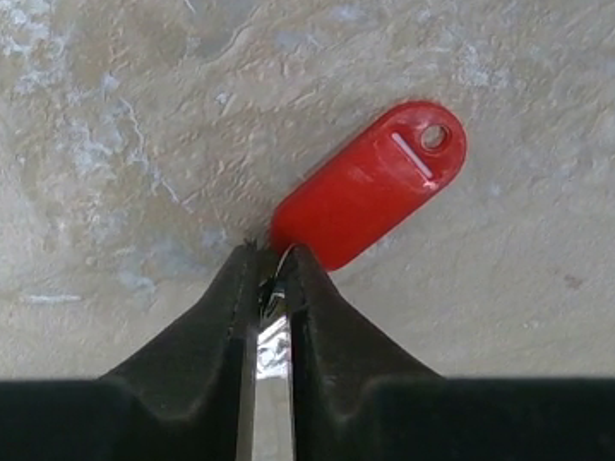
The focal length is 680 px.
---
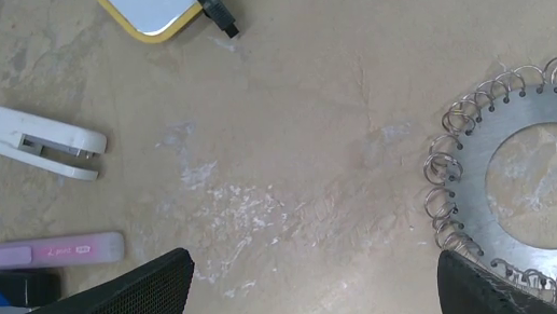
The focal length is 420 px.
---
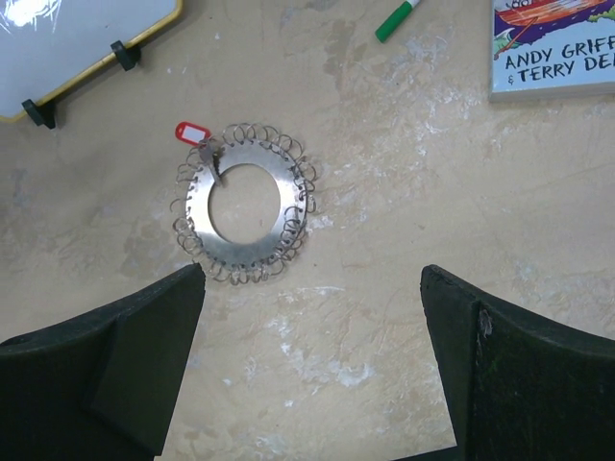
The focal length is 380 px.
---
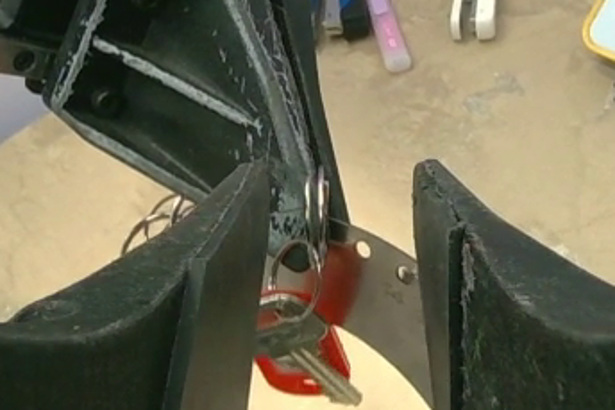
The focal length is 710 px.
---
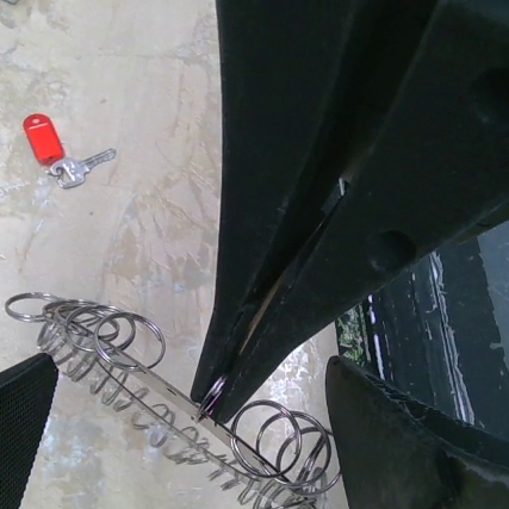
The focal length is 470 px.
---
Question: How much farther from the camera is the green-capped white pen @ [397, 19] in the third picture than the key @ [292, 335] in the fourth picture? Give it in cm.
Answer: 19.0 cm.

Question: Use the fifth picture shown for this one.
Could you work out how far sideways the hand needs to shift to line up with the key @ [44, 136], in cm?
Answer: 12.5 cm left.

